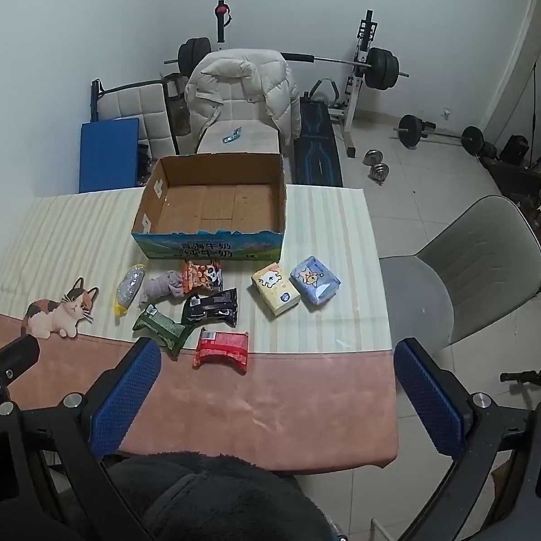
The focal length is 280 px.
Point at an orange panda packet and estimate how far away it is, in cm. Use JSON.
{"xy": [201, 276], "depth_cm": 58.2}
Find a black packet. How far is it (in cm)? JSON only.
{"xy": [212, 306], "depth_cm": 56.7}
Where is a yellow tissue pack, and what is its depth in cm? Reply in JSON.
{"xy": [276, 288], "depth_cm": 57.4}
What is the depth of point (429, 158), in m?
2.05
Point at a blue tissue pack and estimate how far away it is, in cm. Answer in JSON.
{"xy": [316, 279], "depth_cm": 59.6}
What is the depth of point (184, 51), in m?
1.38
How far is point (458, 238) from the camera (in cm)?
84.4
